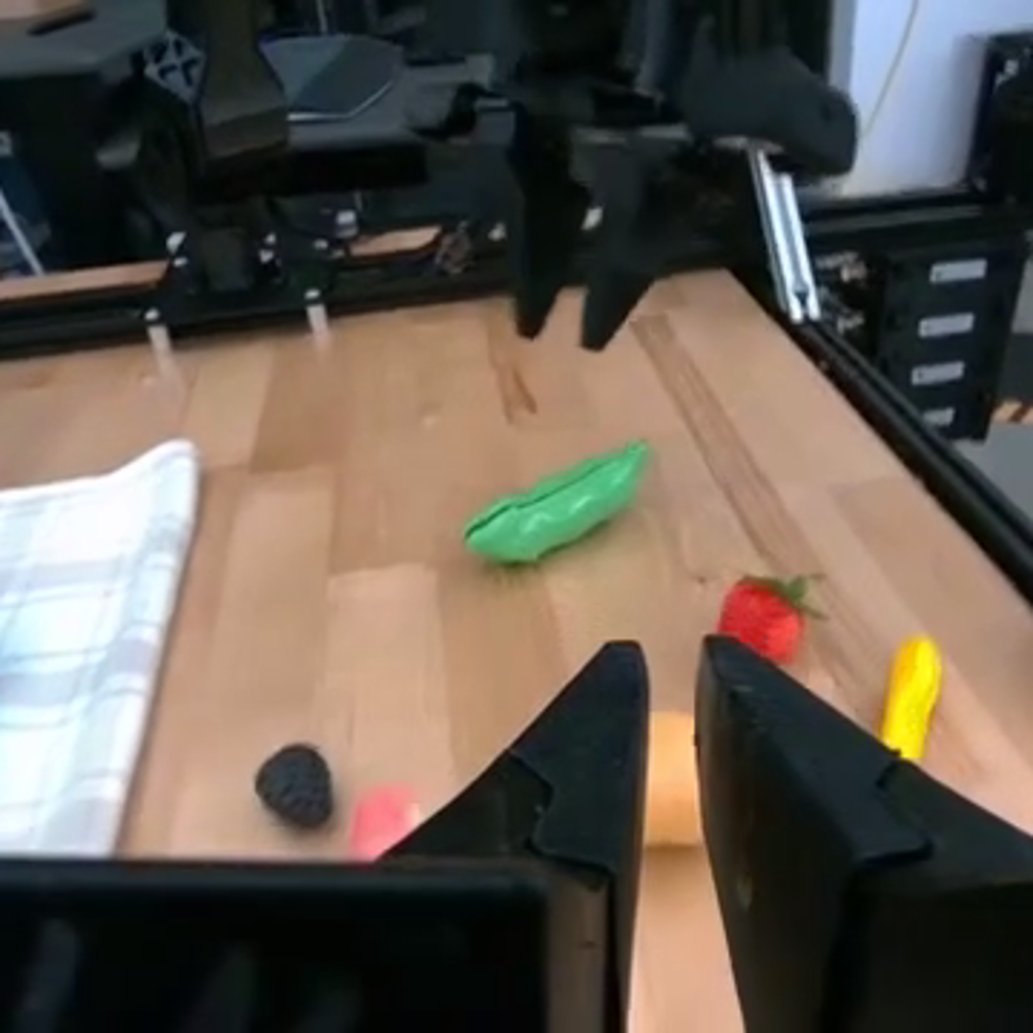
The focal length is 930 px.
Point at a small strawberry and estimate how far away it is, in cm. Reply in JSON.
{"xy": [767, 601], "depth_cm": 33.9}
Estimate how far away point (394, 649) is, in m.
0.370
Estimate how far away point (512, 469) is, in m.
0.479
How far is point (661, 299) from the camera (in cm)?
65.6
